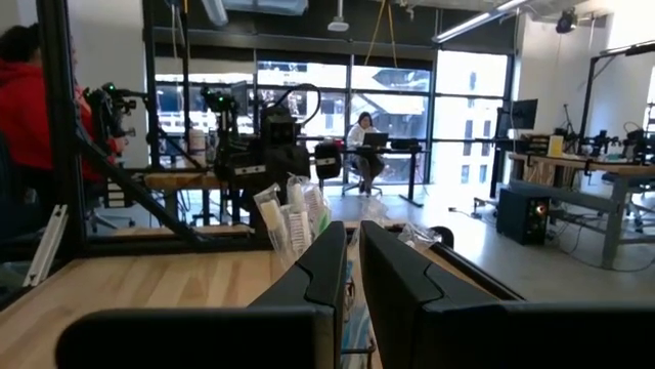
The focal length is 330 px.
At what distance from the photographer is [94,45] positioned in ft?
10.585

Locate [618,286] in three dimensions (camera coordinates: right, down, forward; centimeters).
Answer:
(202.7, 72.9, 228.3)

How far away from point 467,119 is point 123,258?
489.5 cm

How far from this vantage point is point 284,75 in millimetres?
4339

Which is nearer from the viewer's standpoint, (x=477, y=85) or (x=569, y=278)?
(x=569, y=278)

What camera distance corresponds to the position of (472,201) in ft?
13.936

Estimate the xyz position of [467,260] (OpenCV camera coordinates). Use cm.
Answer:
(26.9, 15.1, 63.1)

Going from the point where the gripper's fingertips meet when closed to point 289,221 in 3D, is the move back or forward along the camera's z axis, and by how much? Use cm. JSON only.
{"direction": "forward", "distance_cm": 16.8}

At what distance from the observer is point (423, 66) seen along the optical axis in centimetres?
458.3

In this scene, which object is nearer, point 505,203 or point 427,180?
point 505,203

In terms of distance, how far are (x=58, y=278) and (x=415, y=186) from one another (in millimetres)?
4578

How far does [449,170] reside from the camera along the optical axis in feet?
15.866

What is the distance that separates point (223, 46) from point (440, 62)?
2.916 meters

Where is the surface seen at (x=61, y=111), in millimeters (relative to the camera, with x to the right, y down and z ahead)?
(-472, -124, 590)

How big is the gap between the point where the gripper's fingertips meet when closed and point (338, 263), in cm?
3.5

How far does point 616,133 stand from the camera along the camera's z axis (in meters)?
3.455

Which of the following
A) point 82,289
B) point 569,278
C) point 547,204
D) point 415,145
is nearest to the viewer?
point 82,289

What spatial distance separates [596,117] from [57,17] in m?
4.389

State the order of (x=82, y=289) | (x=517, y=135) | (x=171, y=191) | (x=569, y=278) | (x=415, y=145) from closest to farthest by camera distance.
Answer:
(x=82, y=289)
(x=171, y=191)
(x=569, y=278)
(x=517, y=135)
(x=415, y=145)

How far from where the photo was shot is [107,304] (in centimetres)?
47.8

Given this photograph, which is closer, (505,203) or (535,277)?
(535,277)

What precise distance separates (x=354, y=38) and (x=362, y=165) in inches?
66.22

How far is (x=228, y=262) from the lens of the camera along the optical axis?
2.100ft

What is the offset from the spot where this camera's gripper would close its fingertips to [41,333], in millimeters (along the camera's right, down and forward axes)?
(-364, 171, 302)

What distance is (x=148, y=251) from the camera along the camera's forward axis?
26.09 inches

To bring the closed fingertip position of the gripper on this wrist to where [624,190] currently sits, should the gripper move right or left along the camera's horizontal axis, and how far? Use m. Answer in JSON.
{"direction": "right", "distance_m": 2.276}

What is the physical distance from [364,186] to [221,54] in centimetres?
245.0
